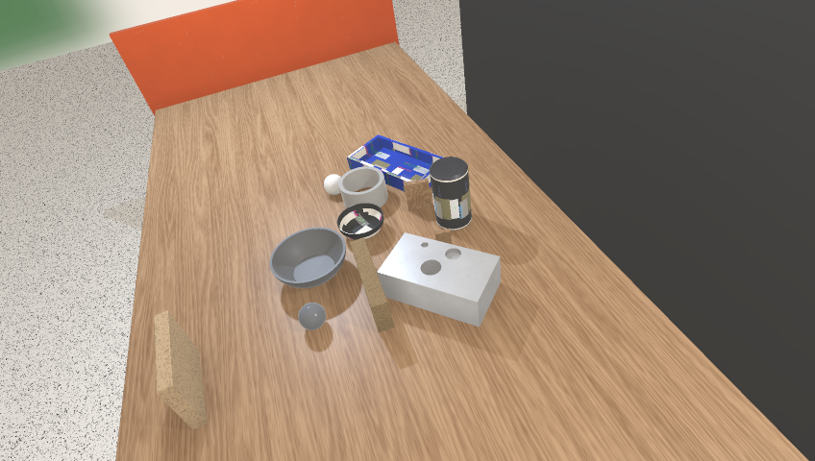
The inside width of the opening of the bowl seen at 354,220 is 0.085 metres.
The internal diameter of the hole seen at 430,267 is 0.032 metres.
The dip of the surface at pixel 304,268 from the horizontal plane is 0 deg.
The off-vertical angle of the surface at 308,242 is 34 deg.
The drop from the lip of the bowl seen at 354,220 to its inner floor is 0.031 metres.
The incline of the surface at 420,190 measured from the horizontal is 90 deg.
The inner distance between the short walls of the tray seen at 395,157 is 0.185 metres.
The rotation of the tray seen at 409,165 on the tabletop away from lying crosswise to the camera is 40 deg.
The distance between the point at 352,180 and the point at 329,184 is 0.048 metres.
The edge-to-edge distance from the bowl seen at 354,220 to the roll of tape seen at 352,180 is 0.010 metres.
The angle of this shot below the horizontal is 42 deg.
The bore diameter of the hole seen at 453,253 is 0.025 metres.
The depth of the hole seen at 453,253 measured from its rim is 0.009 metres.
